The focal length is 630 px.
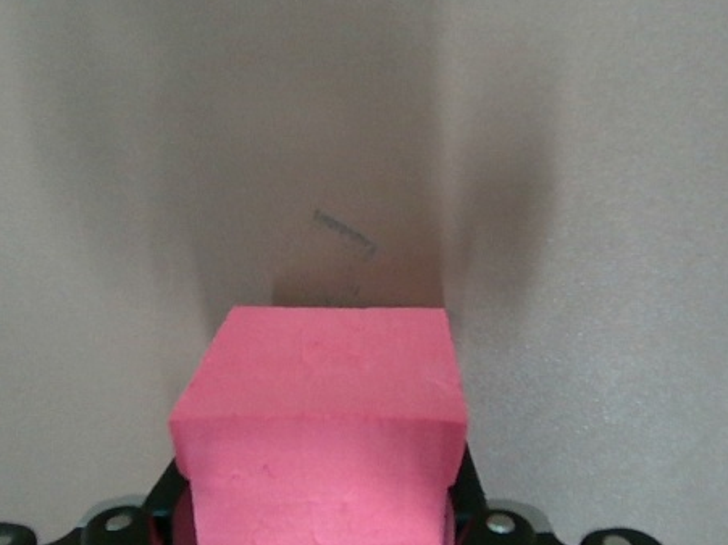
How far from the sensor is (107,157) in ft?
0.596

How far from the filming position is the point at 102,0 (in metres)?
0.168

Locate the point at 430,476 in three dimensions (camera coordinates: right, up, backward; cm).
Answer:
(1.4, -4.2, -12.9)

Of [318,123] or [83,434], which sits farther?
[83,434]

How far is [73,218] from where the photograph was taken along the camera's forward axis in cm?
19.0

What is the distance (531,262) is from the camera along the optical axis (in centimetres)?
17.1

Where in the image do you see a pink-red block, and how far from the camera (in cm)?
(320, 481), 12.9 cm

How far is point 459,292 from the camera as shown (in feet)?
0.580

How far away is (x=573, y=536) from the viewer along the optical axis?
0.639 ft

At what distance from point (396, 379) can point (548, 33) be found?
0.303 feet

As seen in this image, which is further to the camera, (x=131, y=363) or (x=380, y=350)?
(x=131, y=363)

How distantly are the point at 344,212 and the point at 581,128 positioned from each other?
2.61 inches

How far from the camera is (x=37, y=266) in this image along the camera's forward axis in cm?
19.7

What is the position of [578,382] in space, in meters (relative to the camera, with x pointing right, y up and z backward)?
(0.061, -0.031, -0.179)

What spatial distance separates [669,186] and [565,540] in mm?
113

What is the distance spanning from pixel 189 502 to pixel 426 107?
11.1cm

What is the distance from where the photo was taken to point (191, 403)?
131 millimetres
